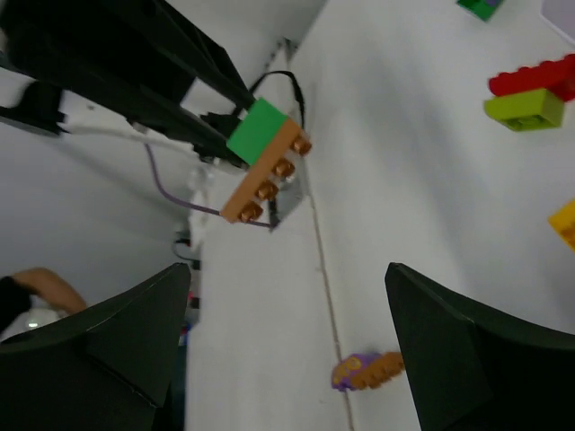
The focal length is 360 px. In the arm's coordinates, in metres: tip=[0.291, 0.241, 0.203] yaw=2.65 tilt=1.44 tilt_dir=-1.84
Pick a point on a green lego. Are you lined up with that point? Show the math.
Green lego: pixel (535, 109)
Going straight down, the gripper lands at: (543, 316)
Offset right in the image ≈ 0.051 m, ignoring height (the point only appears left of the landing spot because of the viewpoint)
Offset up in the image ≈ 0.135 m
Image right, in the arm's axes = (cos(yaw), sin(yaw)) = (cos(2.65), sin(2.65)) = (-0.882, 0.472)
Image up, in the arm's axes = (-sin(yaw), cos(yaw)) = (-0.472, -0.882)
Move = offset right · image right + offset up · image up = 0.051 · (-0.882, 0.472) + 0.135 · (-0.472, -0.882) = (-0.109, -0.095) m
New position = tip + move = (0.291, 0.241) + (-0.109, -0.095) = (0.182, 0.146) m
Length of the move = √((-0.109)² + (-0.095)²) = 0.145 m
Lined up (within 0.02 m)? 0.145 ≥ 0.02, so no
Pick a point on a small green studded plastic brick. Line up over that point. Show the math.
Small green studded plastic brick: pixel (248, 141)
Going straight down, the gripper lands at: (543, 316)
Offset right in the image ≈ -0.016 m
Offset up in the image ≈ 0.073 m
Image right, in the arm's axes = (cos(yaw), sin(yaw)) = (cos(2.65), sin(2.65)) = (-0.882, 0.472)
Image up, in the arm's axes = (-sin(yaw), cos(yaw)) = (-0.472, -0.882)
Move = offset right · image right + offset up · image up = -0.016 · (-0.882, 0.472) + 0.073 · (-0.472, -0.882) = (-0.020, -0.072) m
New position = tip + move = (0.291, 0.241) + (-0.020, -0.072) = (0.271, 0.169) m
Length of the move = √((-0.020)² + (-0.072)²) = 0.075 m
Lined up before the move (within 0.02 m)? 0.075 ≥ 0.02, so no
